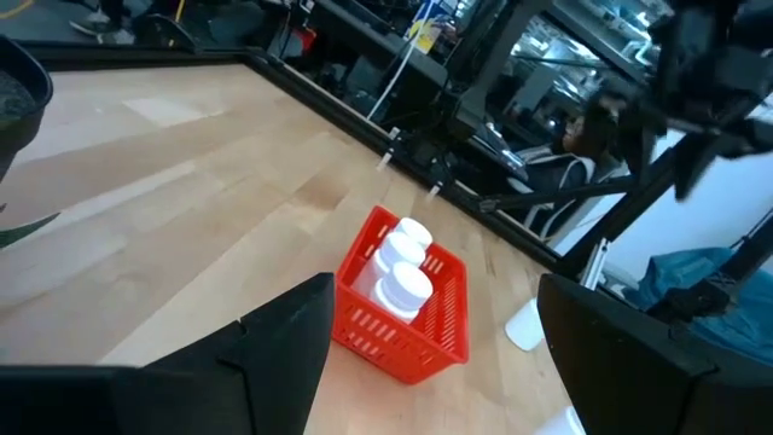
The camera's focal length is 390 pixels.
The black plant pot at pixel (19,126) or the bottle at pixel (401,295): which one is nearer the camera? black plant pot
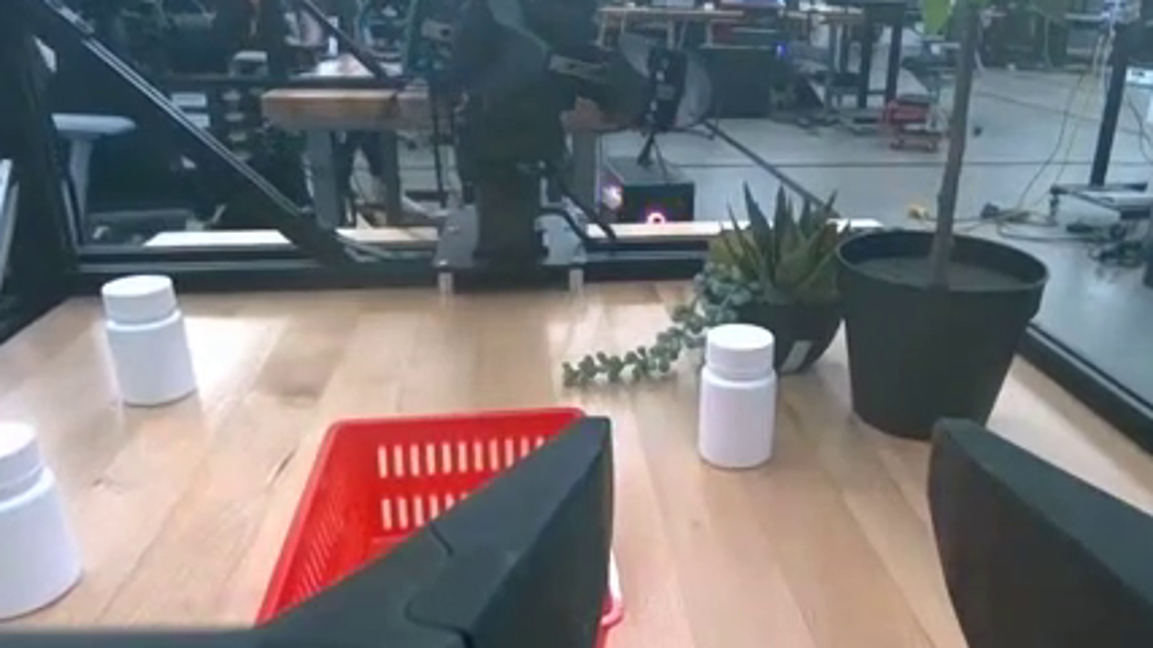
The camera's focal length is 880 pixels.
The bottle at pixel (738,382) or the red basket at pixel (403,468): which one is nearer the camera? red basket
